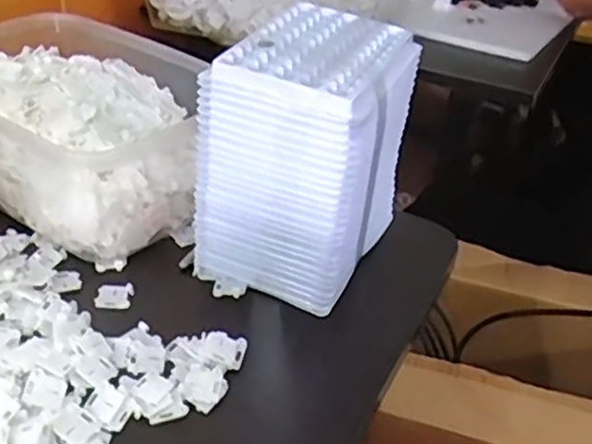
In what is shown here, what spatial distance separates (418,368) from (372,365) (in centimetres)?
9.4

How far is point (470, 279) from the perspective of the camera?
2.415 ft

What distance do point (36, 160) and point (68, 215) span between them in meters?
0.04

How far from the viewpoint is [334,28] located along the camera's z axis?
449 mm

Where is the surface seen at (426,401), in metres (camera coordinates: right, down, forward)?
(0.110, 0.153, 0.601)

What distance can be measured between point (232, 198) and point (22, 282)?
0.14 meters

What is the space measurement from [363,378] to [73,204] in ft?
0.90

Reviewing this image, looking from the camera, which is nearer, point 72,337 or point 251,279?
point 72,337

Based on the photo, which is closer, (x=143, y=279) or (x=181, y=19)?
(x=143, y=279)

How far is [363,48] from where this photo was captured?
1.397 feet

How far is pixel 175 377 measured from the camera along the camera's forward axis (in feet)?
1.26

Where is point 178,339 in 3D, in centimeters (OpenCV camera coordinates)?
(-6.8, 6.8, 40.5)

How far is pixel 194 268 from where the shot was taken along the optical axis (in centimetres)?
46.7

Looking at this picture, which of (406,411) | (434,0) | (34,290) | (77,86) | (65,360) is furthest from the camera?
(434,0)

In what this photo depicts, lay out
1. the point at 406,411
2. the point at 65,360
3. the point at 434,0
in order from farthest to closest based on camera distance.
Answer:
the point at 434,0 → the point at 406,411 → the point at 65,360

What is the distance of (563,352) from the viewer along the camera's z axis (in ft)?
2.53

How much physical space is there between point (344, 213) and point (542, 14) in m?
0.73

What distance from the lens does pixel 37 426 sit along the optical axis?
0.34 meters

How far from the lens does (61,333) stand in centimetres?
39.6

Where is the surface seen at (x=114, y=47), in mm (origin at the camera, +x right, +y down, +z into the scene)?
(-149, -143, 580)

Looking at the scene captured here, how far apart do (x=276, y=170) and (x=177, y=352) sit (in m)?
0.12

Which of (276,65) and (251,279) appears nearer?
(276,65)

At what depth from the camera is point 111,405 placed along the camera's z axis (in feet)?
1.19
